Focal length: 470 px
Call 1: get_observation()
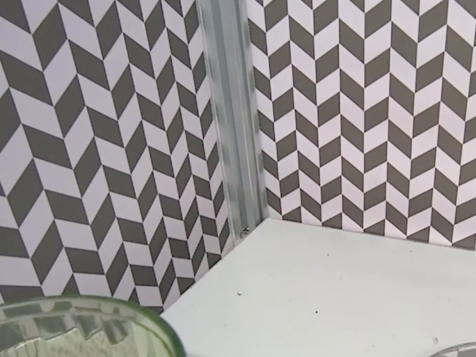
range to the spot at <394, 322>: 0.354 metres
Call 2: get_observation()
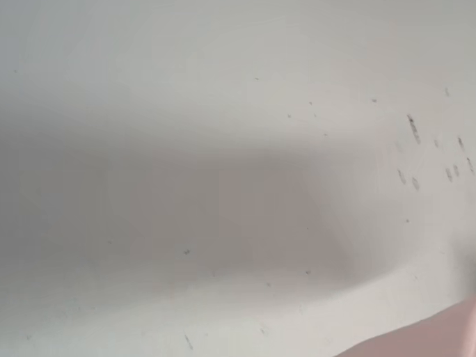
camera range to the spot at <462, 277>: 0.307 metres
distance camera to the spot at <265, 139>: 0.274 metres
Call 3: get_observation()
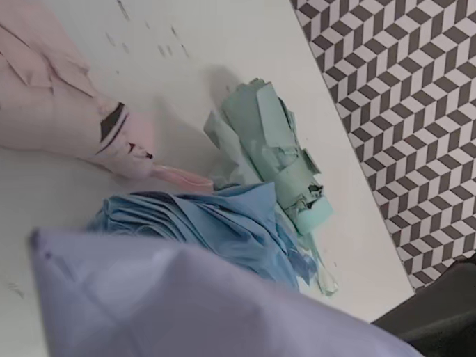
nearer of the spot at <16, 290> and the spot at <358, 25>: the spot at <16, 290>
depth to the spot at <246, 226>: 0.374 metres
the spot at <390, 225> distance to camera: 0.773 metres
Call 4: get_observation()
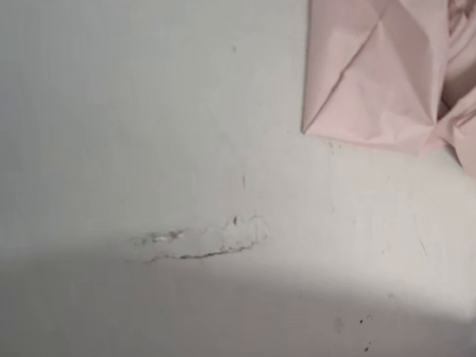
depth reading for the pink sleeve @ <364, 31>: 0.165 metres
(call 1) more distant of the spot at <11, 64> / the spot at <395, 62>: the spot at <395, 62>
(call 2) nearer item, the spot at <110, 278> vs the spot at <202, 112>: the spot at <110, 278>
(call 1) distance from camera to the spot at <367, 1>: 0.436 metres
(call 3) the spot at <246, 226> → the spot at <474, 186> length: 0.470 metres
